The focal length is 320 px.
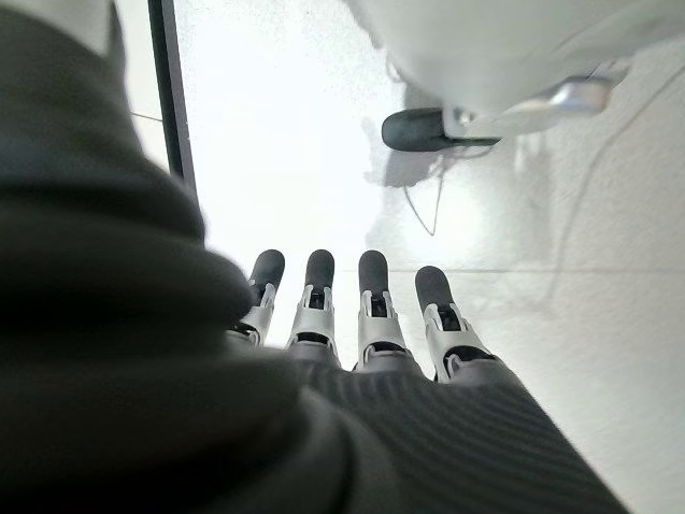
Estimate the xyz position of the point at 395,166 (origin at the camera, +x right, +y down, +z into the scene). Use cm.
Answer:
(9.2, -15.9, 56.9)

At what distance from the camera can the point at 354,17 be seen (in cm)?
54.2

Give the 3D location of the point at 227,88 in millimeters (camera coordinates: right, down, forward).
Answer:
(-228, -334, 619)

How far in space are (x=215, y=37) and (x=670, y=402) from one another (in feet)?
3.293

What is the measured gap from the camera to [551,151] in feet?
1.635

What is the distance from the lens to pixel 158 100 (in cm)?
55.4

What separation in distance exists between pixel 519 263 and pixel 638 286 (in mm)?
160

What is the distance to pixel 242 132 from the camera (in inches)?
24.78

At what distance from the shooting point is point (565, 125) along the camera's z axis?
1.596 ft

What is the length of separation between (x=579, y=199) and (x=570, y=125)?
0.108 m

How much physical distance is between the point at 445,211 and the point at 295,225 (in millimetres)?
284

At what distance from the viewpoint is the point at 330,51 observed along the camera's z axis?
1.846 ft

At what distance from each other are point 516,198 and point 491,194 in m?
0.036

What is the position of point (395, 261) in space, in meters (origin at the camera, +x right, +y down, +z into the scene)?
(0.097, 0.009, 0.600)

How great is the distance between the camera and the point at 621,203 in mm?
488

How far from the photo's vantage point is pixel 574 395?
0.551 metres

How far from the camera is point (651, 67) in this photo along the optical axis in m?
0.450

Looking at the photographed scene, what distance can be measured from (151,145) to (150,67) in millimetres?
141
